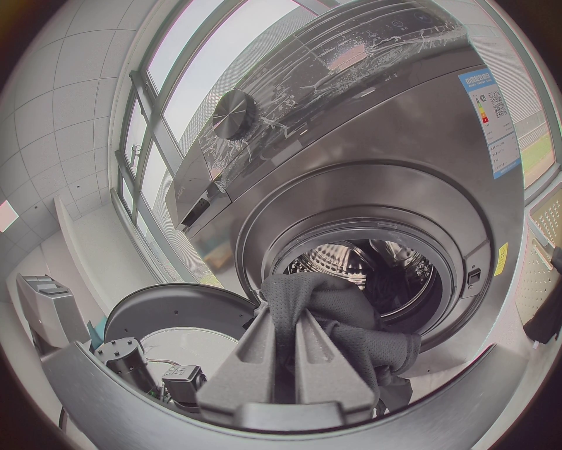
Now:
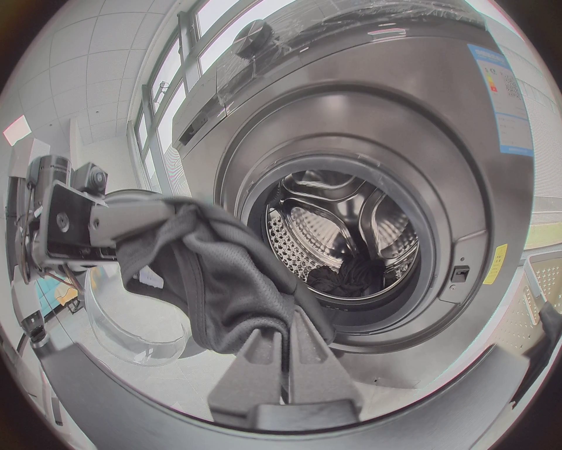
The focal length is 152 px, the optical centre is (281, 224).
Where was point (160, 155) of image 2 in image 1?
[149, 214]
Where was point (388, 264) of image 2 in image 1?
[406, 265]
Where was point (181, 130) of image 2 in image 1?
[182, 215]
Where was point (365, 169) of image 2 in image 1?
[384, 233]
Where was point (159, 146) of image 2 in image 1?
[146, 205]
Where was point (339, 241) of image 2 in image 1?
[355, 260]
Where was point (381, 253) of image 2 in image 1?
[396, 257]
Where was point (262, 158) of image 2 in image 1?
[280, 235]
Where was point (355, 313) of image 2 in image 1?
[394, 326]
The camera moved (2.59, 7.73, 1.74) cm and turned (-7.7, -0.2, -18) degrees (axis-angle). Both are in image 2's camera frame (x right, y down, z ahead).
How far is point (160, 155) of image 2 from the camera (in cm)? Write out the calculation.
Match in image 1: (149, 214)
Lens distortion: too large to triangulate
Depth by eye ~ 184.4 cm
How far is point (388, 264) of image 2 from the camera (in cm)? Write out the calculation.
Match in image 1: (406, 265)
Lens distortion: too large to triangulate
Depth by eye ~ 41.0 cm
